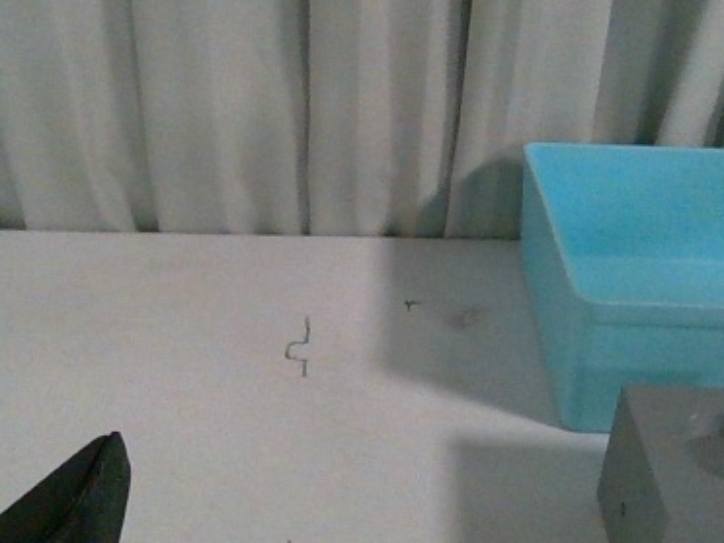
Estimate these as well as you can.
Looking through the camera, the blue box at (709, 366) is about 441 millimeters away.
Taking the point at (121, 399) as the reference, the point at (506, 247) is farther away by 175 millimeters.
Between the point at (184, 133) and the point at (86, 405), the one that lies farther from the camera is the point at (184, 133).
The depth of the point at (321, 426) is 486 millimeters.
